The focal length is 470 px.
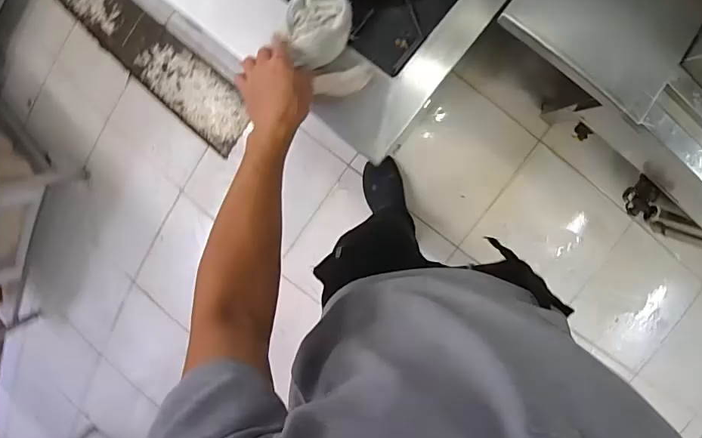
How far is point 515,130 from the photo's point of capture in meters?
1.258

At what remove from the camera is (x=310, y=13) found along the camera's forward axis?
554mm

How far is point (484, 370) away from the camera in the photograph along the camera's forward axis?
291 millimetres

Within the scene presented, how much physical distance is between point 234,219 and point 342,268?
8.92 inches

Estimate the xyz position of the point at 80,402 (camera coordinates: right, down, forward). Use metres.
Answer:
(-1.219, 0.803, 1.666)

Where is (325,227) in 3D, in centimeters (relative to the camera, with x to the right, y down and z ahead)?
(-7.6, 2.7, 137.5)

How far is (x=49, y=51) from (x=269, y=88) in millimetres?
1505

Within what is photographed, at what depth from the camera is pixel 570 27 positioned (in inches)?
19.40

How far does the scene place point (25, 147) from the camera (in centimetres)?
140.9

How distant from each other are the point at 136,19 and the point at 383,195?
108.7 cm

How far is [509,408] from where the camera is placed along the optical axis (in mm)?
247

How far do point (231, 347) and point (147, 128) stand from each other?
1.268m

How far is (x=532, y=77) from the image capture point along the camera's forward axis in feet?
3.893

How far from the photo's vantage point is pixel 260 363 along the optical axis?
380mm

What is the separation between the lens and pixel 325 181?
138.3 centimetres

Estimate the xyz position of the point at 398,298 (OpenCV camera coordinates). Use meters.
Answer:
(0.047, 0.082, 0.474)
